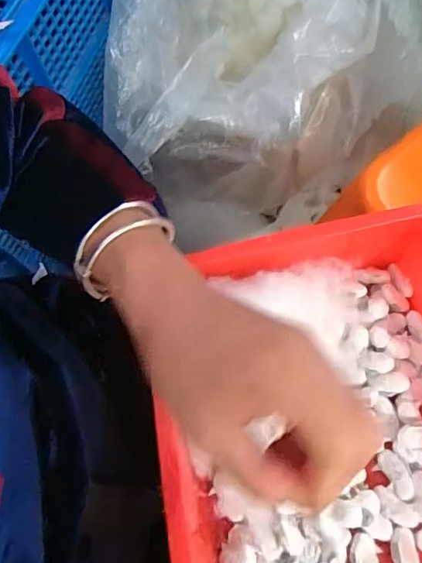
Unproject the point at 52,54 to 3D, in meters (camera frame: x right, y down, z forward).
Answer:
(-0.190, -0.272, 0.528)

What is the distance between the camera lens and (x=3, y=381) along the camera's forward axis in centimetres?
32.8

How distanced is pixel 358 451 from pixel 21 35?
1.507 ft

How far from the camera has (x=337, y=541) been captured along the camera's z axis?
10.18 inches

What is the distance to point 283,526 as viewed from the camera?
409 mm

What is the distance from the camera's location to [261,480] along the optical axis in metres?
0.260

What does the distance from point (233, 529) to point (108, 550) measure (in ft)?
0.301

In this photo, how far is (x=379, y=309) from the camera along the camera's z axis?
44.4 centimetres

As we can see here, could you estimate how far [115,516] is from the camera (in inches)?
16.21

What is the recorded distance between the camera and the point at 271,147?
0.648m

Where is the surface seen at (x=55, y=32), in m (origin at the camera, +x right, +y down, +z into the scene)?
(-0.182, -0.290, 0.508)

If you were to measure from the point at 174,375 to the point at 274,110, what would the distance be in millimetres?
476

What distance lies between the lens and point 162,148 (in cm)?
64.3

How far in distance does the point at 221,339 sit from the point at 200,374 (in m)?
0.018

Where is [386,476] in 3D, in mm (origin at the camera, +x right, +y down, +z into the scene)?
(131, 135, 422)

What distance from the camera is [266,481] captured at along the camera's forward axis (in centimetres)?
25.9
